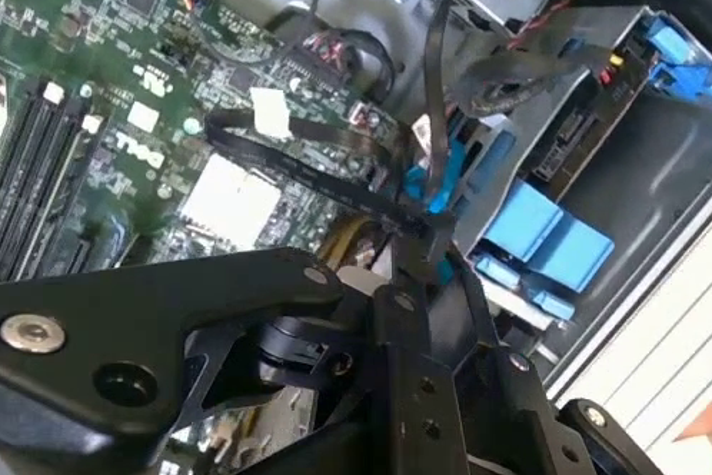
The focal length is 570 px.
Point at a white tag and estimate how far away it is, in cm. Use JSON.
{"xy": [270, 108], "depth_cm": 21.6}
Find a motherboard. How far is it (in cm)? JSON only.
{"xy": [102, 175], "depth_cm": 31.6}
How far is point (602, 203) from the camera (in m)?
0.281
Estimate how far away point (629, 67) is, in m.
0.200
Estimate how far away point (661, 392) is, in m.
0.499
